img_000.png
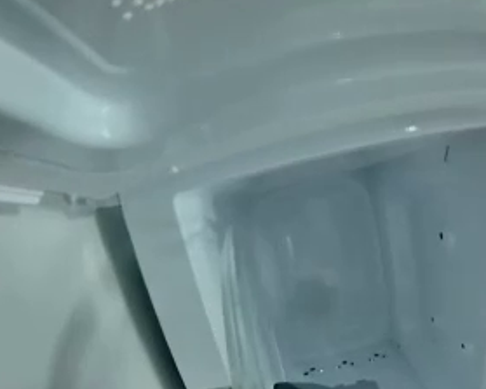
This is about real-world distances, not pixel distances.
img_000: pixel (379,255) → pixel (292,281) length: 126 mm
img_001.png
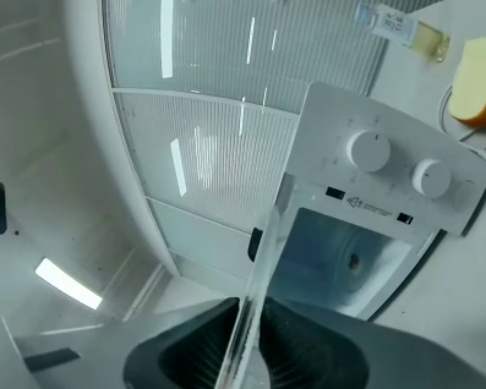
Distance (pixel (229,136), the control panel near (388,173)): 1002 mm
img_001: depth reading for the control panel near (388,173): 154 mm
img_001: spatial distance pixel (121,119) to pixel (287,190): 1588 mm
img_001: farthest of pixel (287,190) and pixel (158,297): pixel (158,297)
